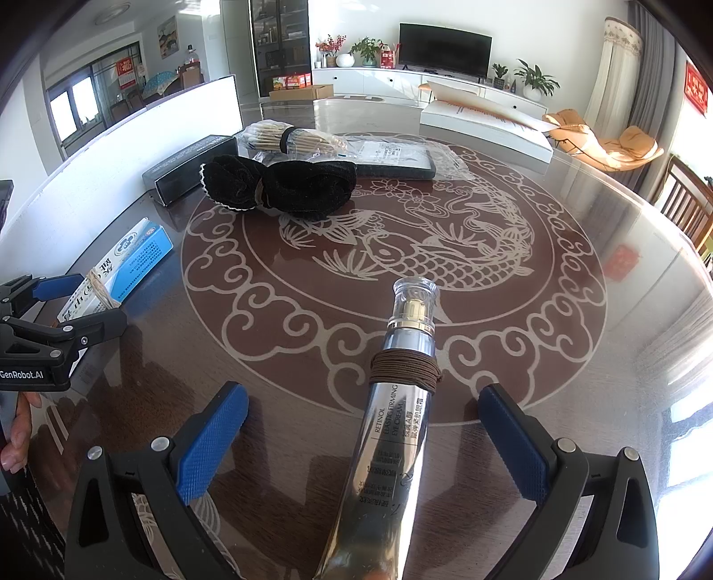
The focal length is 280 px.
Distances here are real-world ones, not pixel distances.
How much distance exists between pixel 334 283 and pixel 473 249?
0.317ft

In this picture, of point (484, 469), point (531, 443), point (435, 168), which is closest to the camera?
point (531, 443)

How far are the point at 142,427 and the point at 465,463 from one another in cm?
16.0

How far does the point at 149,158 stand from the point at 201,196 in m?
0.12

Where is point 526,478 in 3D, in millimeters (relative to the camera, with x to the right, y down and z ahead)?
(51, 53, 60)

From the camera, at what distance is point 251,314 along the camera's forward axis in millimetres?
143

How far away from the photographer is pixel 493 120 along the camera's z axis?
0.32m

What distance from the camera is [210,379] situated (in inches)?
4.72

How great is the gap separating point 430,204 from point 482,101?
0.996 feet

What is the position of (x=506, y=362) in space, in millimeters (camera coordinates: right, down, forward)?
(75, 29, 125)

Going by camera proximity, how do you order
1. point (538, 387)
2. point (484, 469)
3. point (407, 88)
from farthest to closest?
1. point (407, 88)
2. point (538, 387)
3. point (484, 469)

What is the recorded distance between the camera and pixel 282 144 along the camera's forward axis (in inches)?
8.44

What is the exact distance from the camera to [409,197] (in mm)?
209

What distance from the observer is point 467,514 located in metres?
0.08

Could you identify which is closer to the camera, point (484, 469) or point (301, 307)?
point (484, 469)

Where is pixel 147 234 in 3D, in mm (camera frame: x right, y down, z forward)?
(-157, -52, 152)

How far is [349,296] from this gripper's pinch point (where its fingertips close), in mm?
47

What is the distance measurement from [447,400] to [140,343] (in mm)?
179

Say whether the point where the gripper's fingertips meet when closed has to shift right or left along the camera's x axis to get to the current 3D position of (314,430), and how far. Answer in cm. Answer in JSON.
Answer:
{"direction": "left", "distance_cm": 2.1}

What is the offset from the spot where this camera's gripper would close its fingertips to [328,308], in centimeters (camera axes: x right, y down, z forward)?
(-1.9, -3.5, 1.6)

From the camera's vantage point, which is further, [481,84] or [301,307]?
[481,84]

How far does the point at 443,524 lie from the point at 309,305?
126mm

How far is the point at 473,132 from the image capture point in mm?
318

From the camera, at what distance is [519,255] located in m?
0.17

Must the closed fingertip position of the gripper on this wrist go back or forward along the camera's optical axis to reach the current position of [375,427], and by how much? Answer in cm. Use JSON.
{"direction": "back", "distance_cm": 3.9}

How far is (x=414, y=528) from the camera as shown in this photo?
0.270ft

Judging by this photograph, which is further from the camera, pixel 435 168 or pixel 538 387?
pixel 435 168
